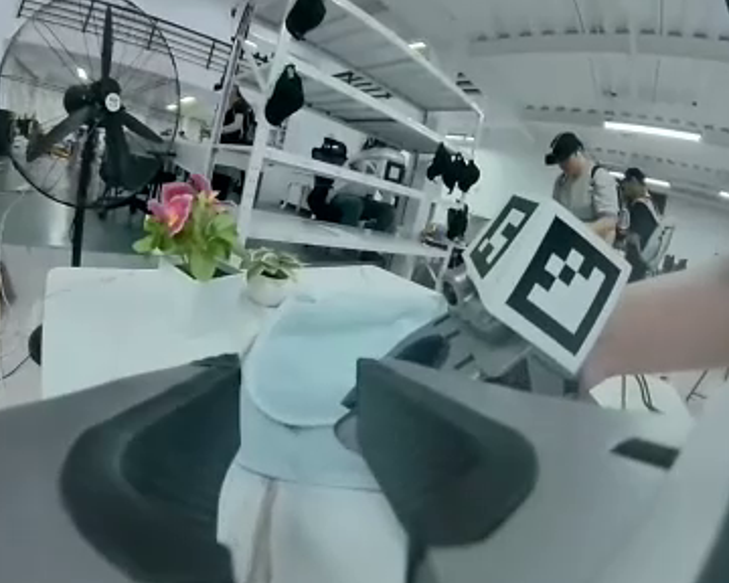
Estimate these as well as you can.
camera to the spot at pixel (456, 169) distance pls
Report lengths in meters. Number only.
2.20
How far back is the spot at pixel (403, 132) relative to the spot at pixel (185, 209), as seen by the camera? Report lengths in meters. Number only.
1.73
Depth to the spot at pixel (377, 122), please. Report lengths in meters. Number only.
1.84
Compute the depth of the spot at pixel (331, 254) in camera coordinates. Report lengths in meters. Number only.
2.92
Is the spot at pixel (351, 490) set back farther from the camera than the spot at pixel (195, 326)? (yes/no)
No
How far apart are the spot at pixel (351, 490) and the spot at pixel (331, 254) in real space, point to point? Report lengths in meters. Number only.
2.79
